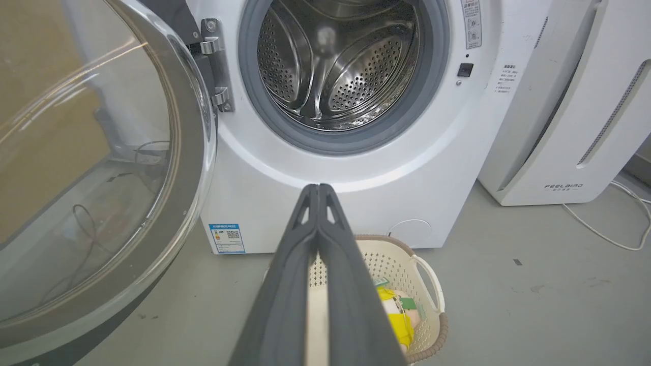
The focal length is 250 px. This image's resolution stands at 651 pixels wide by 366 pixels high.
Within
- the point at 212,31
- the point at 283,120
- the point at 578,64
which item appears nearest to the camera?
the point at 212,31

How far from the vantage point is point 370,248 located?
1.786 feet

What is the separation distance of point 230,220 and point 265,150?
197mm

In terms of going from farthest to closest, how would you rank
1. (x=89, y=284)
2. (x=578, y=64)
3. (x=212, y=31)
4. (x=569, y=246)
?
(x=569, y=246)
(x=578, y=64)
(x=212, y=31)
(x=89, y=284)

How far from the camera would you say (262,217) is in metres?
0.562

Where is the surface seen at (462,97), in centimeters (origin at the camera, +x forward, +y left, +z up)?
(43.8, -25.1, 14.2)

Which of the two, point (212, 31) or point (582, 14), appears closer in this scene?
point (212, 31)

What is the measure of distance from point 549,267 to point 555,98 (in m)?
0.457

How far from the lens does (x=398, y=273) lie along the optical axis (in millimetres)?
520

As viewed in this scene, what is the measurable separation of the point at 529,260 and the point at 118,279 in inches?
35.43

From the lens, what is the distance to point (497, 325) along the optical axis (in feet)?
1.735

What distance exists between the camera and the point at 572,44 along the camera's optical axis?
0.554 m

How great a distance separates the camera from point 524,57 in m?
0.383

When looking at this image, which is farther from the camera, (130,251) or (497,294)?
(497,294)

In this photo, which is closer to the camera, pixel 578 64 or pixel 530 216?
pixel 578 64

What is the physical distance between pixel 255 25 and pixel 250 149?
0.213 m

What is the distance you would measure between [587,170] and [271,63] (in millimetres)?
1039

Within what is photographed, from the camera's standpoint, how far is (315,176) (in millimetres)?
521

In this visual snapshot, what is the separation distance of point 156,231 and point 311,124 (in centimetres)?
31.6

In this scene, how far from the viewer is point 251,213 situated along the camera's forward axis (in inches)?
21.78

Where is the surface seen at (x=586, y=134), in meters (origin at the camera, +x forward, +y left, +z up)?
(0.649, -0.735, 0.119)

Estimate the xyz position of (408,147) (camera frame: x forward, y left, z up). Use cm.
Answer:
(49.4, -17.2, 5.8)

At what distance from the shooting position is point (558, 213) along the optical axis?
0.819 meters
